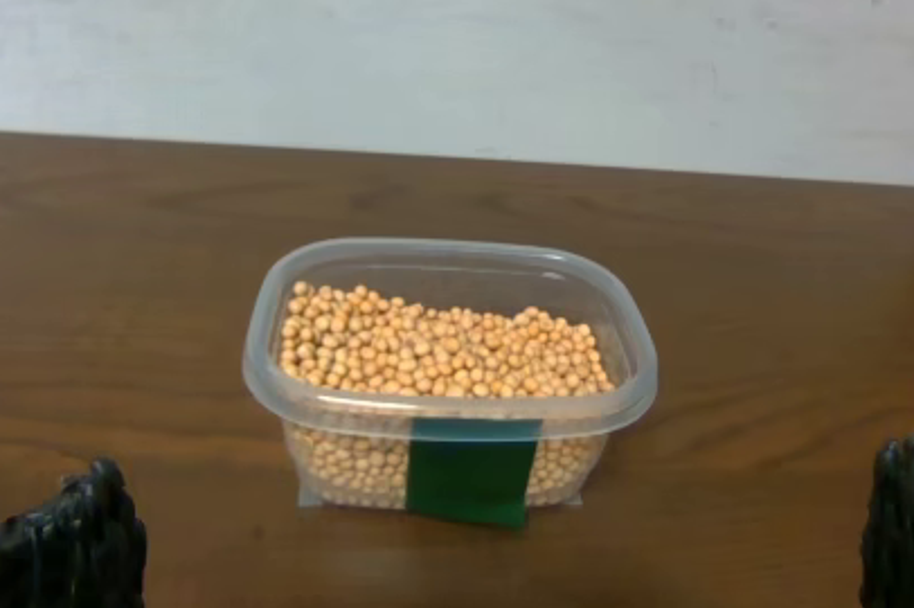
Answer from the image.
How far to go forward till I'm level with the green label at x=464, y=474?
14.8 cm
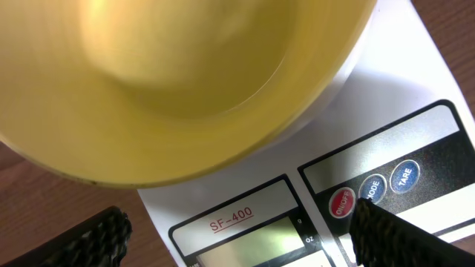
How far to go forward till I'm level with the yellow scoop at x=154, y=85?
2.8 cm
